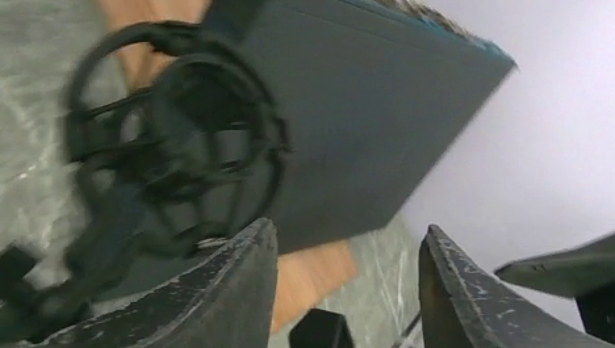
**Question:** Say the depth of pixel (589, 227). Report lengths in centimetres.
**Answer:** 79.3

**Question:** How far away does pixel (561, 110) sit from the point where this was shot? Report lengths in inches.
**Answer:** 30.5

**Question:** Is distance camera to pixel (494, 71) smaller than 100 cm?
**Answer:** yes

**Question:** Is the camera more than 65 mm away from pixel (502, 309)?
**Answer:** yes

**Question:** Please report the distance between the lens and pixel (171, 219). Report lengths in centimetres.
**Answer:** 22.1

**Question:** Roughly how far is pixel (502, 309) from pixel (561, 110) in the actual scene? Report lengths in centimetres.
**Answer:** 77.0

